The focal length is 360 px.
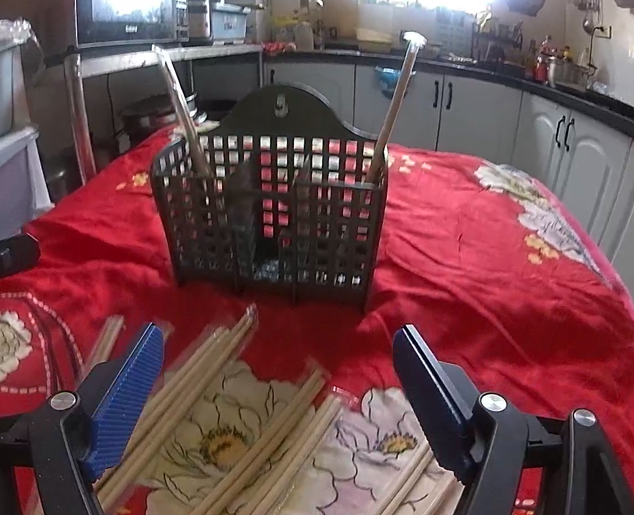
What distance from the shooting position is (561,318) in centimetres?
25.3

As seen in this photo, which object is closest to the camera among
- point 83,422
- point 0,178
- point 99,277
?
point 83,422

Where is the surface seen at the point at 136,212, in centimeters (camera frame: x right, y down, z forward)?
(-22.8, -5.5, 40.4)

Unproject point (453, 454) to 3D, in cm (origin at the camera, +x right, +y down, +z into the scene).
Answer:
(3.4, 4.8, 7.2)

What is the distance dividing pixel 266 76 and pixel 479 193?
134.5 cm

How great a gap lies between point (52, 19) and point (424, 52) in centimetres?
175.9

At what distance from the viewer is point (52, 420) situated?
5.7cm

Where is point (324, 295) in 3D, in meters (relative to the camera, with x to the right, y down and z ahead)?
(0.006, 0.031, 0.290)

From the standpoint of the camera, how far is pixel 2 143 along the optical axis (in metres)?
0.342

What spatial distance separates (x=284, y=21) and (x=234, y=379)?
2103mm

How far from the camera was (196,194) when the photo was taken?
0.830ft

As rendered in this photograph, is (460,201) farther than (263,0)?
No

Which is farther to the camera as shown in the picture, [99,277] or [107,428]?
[99,277]

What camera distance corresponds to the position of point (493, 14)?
1551mm

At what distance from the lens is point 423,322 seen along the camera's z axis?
26.2 cm

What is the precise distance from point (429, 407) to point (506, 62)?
215.1 cm

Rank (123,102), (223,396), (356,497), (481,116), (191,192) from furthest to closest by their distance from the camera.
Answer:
(481,116) → (123,102) → (191,192) → (223,396) → (356,497)

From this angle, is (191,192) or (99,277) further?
(99,277)

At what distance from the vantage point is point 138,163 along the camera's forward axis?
1.773 ft

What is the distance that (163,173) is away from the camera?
0.249 meters

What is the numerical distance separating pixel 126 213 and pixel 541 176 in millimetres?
1516

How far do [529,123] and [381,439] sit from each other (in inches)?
65.10

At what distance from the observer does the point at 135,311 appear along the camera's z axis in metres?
0.265
